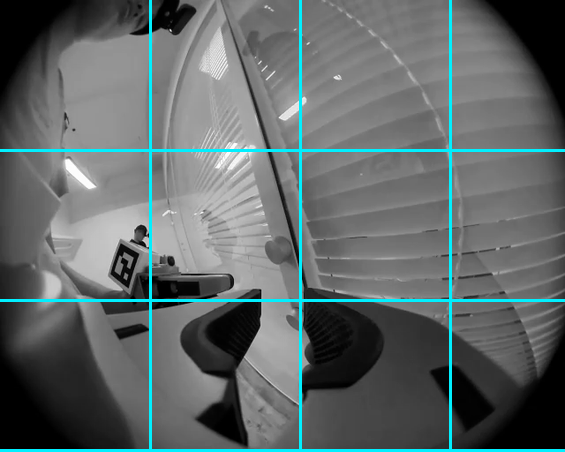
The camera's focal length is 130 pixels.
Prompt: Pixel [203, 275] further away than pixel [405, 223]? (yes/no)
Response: Yes

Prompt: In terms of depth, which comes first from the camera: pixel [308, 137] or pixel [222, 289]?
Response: pixel [308, 137]

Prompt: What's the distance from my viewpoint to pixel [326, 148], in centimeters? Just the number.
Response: 11.9

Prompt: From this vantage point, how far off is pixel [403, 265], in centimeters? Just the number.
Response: 9.2

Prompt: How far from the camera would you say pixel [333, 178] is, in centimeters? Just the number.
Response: 12.3

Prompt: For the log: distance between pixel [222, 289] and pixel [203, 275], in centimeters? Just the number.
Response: 3.7

